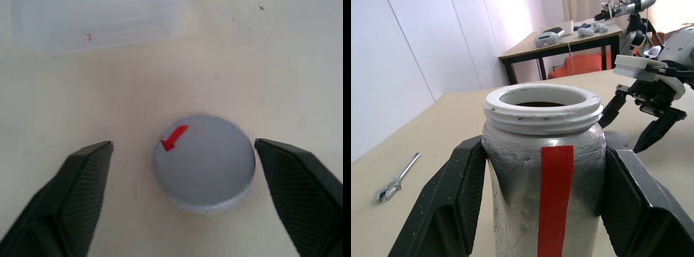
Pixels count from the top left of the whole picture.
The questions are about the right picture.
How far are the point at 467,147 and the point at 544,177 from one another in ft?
0.11

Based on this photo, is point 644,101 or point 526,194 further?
point 644,101

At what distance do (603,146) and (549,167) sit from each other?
0.079 ft

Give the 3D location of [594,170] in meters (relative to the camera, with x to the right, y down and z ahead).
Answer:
(0.024, 0.015, 0.072)

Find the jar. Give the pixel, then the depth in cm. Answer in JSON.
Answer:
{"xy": [544, 176], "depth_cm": 6.6}

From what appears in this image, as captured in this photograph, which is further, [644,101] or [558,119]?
[644,101]

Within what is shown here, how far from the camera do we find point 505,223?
83 mm

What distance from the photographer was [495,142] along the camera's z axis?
0.245 feet

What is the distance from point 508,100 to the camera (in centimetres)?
9.0

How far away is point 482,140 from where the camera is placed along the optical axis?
8.4cm

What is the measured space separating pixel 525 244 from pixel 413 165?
1.470 ft

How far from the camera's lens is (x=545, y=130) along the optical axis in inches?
2.60

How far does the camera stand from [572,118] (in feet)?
0.22

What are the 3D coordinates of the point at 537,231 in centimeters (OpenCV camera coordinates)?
(0.5, 3.8, 7.6)

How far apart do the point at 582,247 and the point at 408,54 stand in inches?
34.31

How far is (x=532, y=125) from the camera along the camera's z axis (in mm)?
66

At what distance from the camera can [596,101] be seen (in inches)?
2.86

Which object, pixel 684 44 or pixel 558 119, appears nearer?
pixel 558 119
